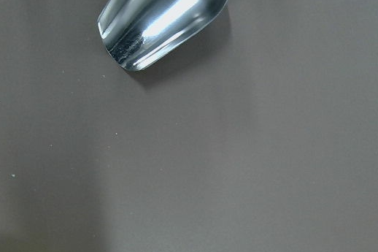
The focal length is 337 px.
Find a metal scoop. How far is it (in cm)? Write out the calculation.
Pixel: (162, 19)
Edges: (97, 22), (209, 22)
Span in pixels = 209 - 97 = 112 px
True span ~ 11.3 cm
Depth = focal length * true span / span in pixels = 337 * 11.3 / 112 = 34.0 cm
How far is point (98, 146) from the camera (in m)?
0.36
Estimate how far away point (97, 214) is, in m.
0.36
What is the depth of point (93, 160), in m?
0.36
